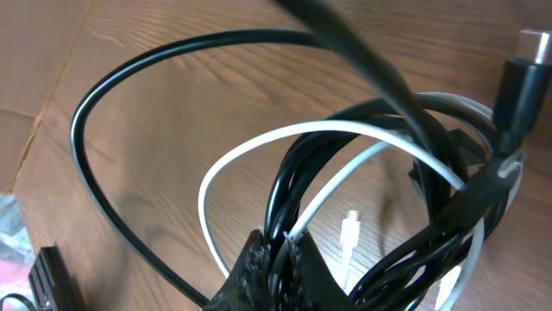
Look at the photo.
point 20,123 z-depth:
27 inches
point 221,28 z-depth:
15 inches
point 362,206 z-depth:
9 inches
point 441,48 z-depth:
8 inches
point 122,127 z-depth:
18 inches
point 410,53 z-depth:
9 inches
